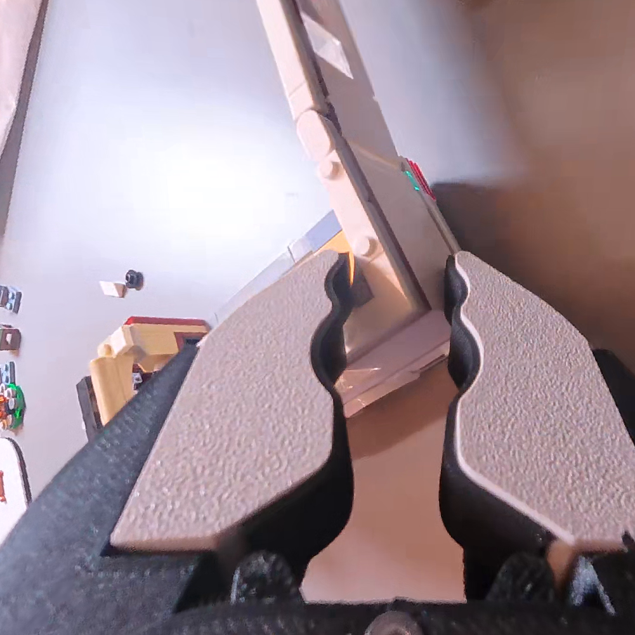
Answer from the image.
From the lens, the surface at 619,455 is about 7 cm away.
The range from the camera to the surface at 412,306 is 12 cm.
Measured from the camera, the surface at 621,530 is 6 cm away.
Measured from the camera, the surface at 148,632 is 6 cm away.
